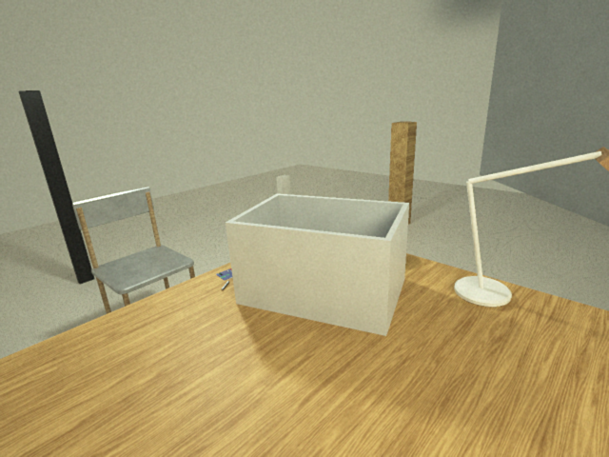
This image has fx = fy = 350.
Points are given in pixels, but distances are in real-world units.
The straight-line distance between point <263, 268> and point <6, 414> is 519 mm.
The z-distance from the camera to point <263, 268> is 818 mm.
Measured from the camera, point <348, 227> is 968 mm away.
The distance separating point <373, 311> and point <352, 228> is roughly 287 mm.
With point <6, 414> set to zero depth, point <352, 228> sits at 364 mm.
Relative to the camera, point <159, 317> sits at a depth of 851 mm.
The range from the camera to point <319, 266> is 754 mm.
